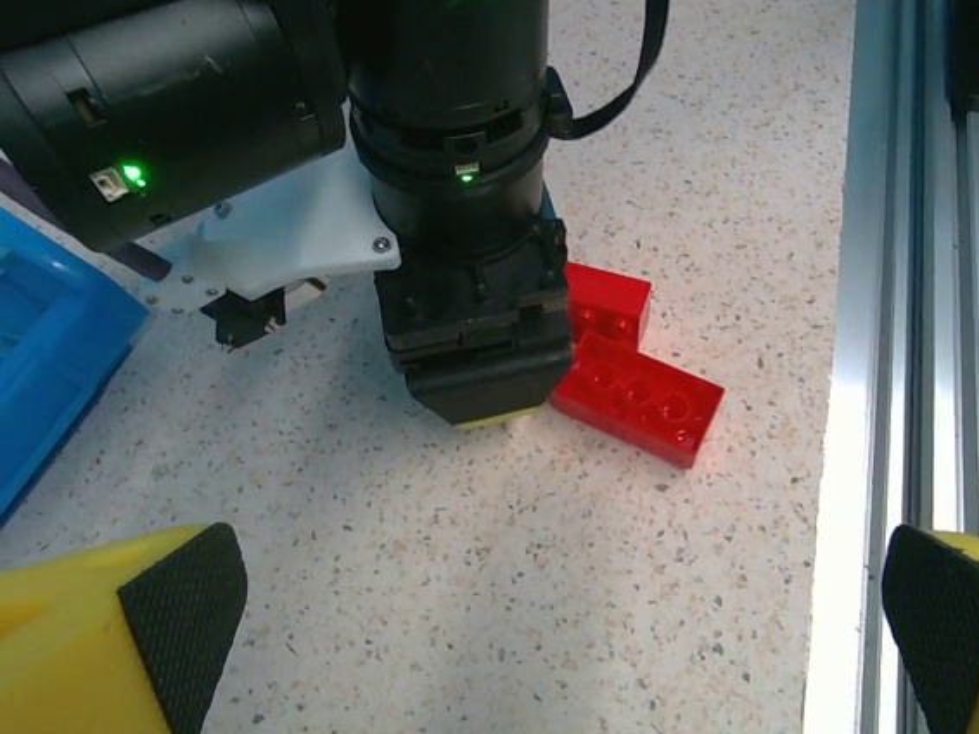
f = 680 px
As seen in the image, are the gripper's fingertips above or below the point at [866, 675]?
above
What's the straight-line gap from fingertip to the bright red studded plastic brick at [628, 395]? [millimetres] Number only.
185
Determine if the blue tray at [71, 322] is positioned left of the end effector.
yes
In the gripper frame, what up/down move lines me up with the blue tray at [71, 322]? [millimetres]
down by 56
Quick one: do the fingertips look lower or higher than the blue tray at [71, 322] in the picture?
lower
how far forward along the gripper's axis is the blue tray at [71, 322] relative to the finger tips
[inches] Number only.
6.9
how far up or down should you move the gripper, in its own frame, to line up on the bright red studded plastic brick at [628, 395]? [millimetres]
down by 81
